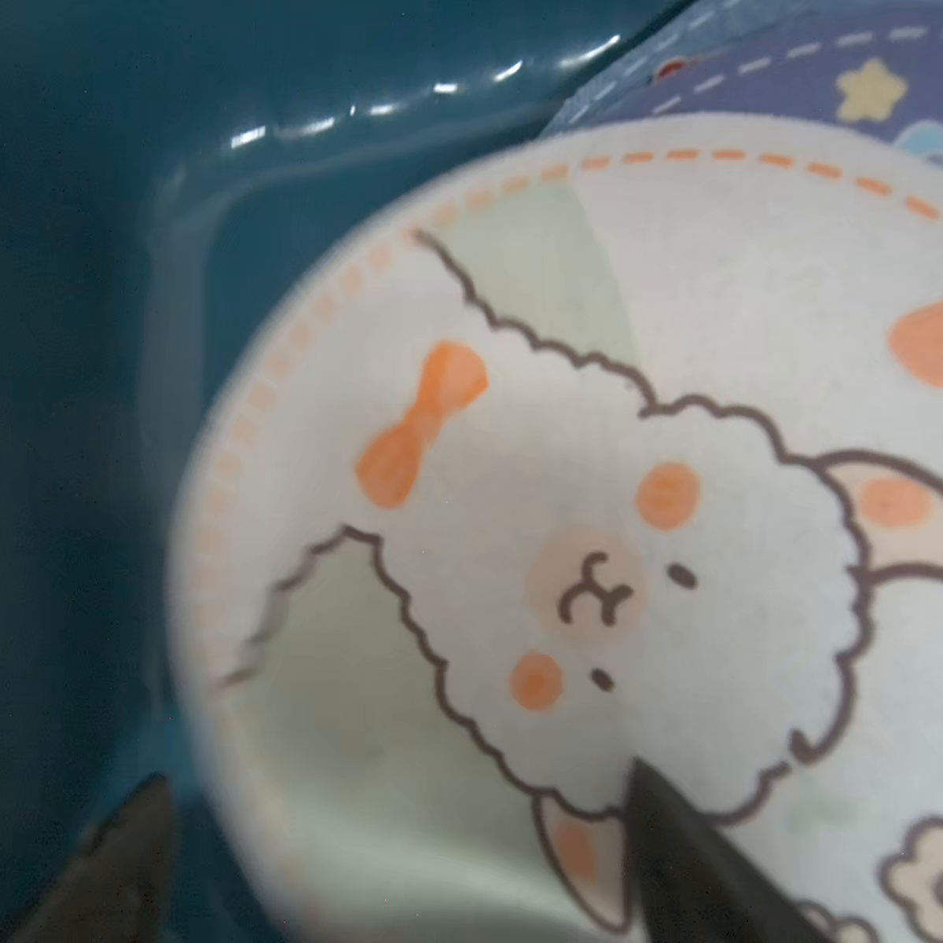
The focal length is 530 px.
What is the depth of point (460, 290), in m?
0.103
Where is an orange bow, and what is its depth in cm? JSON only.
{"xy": [454, 378], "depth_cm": 10.1}
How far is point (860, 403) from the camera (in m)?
0.086
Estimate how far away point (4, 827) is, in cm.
11.2
